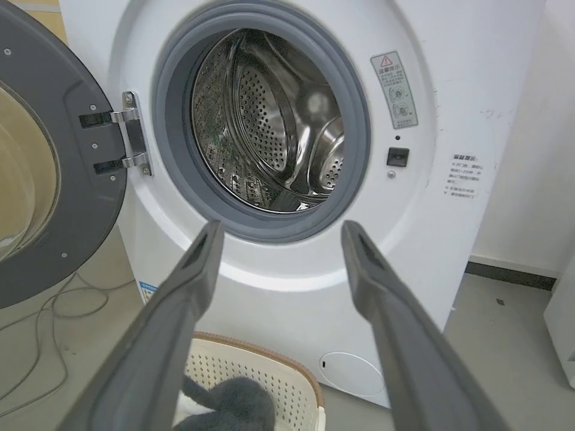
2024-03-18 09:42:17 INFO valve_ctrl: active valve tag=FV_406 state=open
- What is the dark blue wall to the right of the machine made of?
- The wall there is white, not dark blue; its material isn't clear.
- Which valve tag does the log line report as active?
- The log line reports the active valve tag as FV_406.
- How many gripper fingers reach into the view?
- Two gripper fingers reach into the view.
- What's the camera depth reading for point (x=475, y=252)? I need it in mm.
- 851 mm
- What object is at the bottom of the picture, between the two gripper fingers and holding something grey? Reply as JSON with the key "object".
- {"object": "laundry basket"}
- Tell me the distance between the camera and the metal hinge at pixel (x=135, y=160). I need it in mm.
- 481 mm
